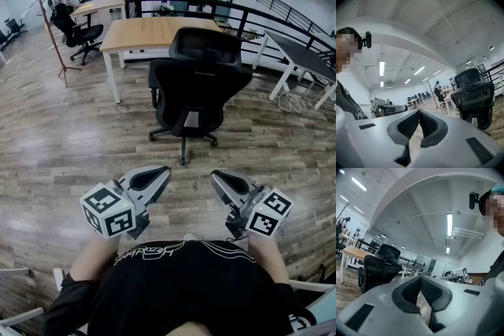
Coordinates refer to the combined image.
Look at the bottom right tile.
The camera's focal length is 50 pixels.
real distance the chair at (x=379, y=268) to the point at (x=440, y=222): 3.03 m.
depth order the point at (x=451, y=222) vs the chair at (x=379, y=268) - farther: The point at (x=451, y=222).
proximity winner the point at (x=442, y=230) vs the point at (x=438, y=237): The point at (x=442, y=230).
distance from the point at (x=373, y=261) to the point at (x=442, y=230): 3.41 m.
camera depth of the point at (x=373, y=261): 0.42 m.
